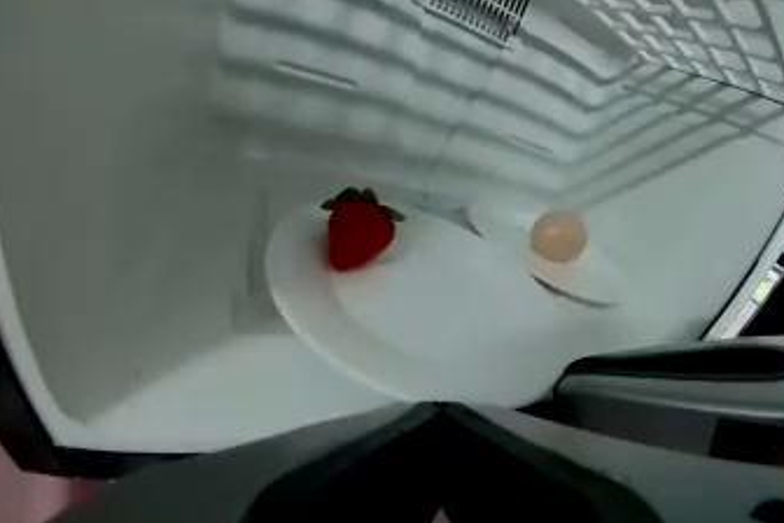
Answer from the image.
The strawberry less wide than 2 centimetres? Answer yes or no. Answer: no
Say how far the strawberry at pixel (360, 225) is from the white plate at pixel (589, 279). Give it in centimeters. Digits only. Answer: 19.2
